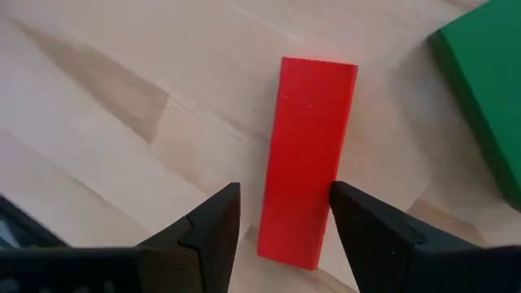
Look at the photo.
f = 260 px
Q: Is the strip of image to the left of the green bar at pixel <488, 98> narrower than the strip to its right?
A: No.
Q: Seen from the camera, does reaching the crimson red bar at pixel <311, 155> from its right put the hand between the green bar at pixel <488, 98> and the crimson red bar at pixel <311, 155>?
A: Yes.
